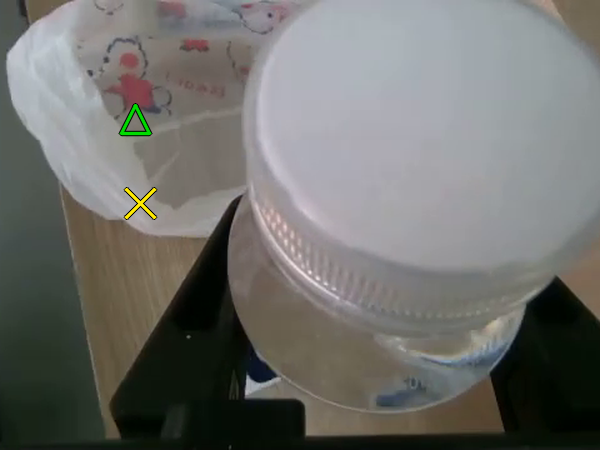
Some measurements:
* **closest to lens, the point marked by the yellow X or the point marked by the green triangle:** point marked by the yellow X
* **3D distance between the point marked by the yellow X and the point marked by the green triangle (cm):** 13.2
